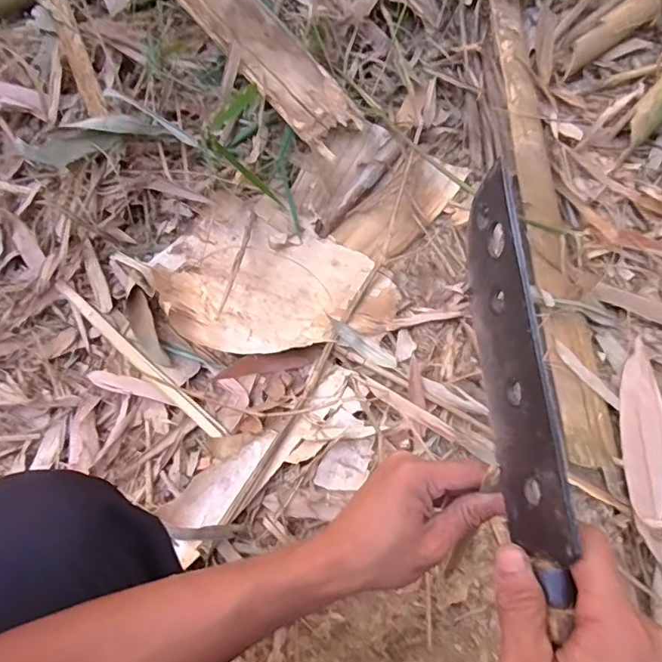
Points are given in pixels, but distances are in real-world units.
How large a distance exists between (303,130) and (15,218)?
490 mm

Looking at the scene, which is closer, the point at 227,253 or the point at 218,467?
the point at 218,467

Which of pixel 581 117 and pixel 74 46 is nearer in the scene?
pixel 581 117

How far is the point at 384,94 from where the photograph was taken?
915mm

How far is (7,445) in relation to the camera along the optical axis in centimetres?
77.6

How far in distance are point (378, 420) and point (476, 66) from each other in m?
0.624

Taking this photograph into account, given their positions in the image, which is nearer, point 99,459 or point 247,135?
point 99,459

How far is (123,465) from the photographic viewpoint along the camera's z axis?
28.66 inches

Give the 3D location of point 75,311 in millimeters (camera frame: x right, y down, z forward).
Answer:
(-411, -31, 844)

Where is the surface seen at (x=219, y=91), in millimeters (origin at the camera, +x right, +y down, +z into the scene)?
(-193, -413, 920)

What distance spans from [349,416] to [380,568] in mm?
382

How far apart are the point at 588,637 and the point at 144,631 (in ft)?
0.743

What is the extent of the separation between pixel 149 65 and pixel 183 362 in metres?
0.526

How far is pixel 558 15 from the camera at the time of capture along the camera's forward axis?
0.902 metres

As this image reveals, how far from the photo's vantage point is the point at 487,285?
0.317m

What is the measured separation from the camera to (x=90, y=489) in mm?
347

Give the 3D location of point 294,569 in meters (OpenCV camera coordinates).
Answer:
(-0.023, 0.149, 0.325)

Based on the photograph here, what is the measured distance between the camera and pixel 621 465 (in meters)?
0.609

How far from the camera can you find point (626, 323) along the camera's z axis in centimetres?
70.9

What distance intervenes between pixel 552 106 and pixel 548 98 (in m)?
0.016

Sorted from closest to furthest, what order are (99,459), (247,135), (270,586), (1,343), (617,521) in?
(270,586) → (617,521) → (99,459) → (1,343) → (247,135)

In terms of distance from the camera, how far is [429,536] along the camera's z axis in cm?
33.4

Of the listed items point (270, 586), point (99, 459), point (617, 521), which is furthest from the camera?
point (99, 459)
